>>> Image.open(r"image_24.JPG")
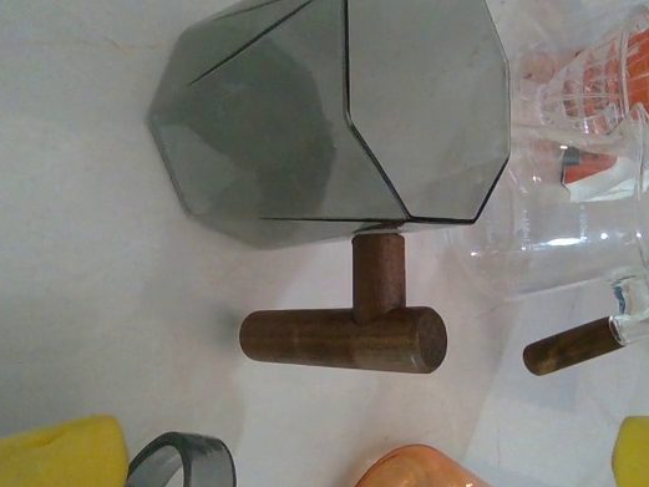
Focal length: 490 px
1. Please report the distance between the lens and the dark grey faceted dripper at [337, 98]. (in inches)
5 inches
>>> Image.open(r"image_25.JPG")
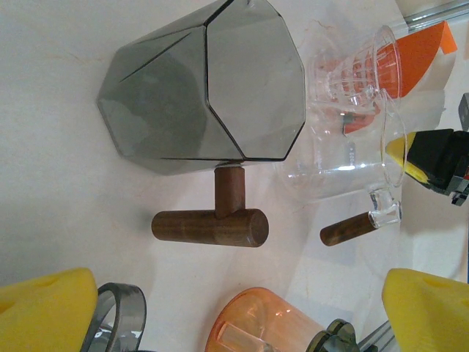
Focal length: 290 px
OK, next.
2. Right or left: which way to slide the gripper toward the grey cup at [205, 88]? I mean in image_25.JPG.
left
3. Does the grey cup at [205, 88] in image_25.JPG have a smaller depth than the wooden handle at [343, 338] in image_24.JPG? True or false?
true
